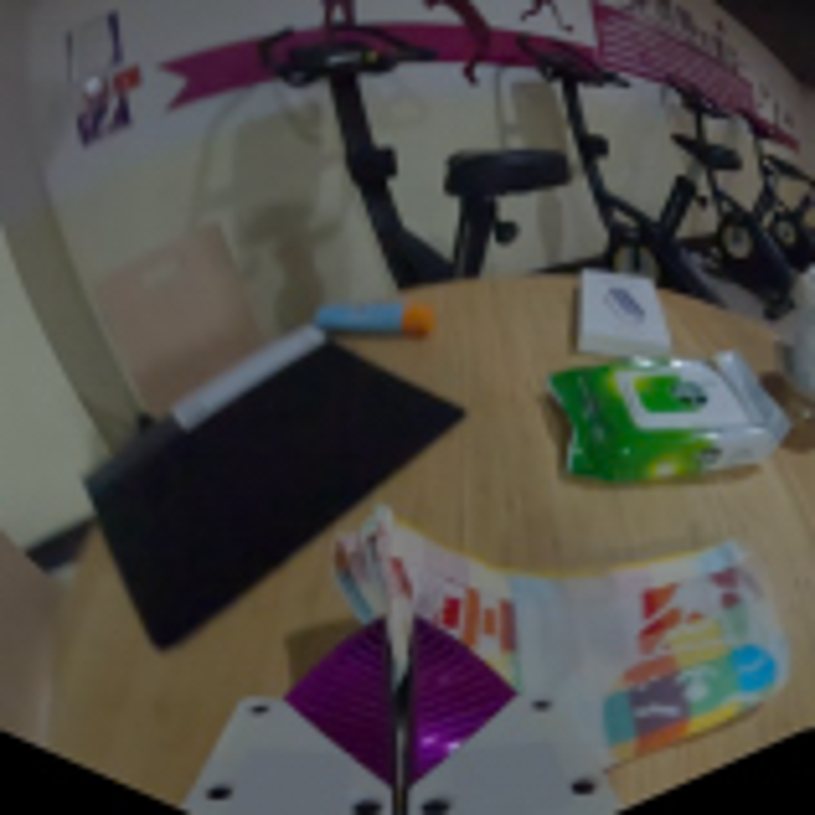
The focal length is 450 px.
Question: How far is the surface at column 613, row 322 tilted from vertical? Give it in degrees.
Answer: 87°

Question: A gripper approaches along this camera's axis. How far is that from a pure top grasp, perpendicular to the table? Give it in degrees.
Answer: 52°

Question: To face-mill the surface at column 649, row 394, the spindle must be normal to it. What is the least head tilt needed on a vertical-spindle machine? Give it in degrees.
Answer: 5°

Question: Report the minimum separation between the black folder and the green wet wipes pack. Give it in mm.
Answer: 79mm

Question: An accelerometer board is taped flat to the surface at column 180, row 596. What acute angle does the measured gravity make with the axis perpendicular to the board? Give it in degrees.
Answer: 2°

